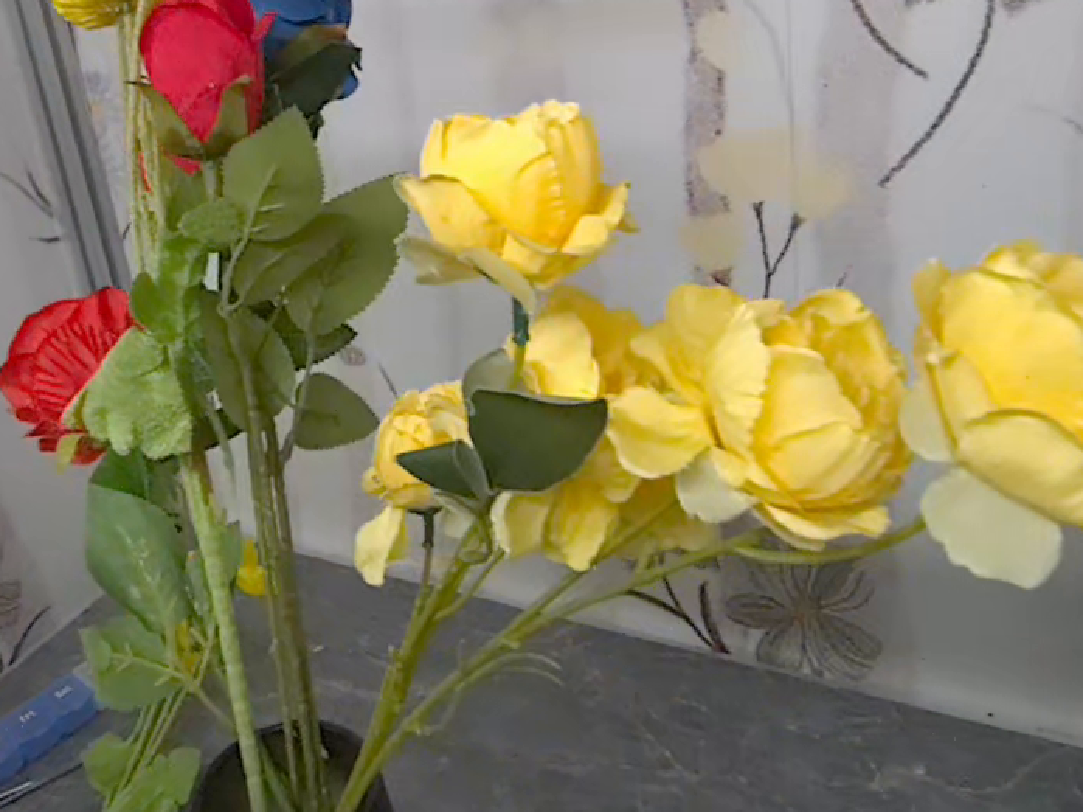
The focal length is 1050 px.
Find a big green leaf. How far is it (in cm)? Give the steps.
Pixel: (529, 432)
Edge pixels: (472, 440), (598, 440)
Apparent span = 598 - 472 = 126 px
Physical span ~ 3.0 cm
Depth = focal length * physical span / apparent span = 1050 * 3.0 / 126 = 25.0 cm
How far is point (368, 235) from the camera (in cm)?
41.8
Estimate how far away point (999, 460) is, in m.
0.190
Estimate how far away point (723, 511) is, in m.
0.230
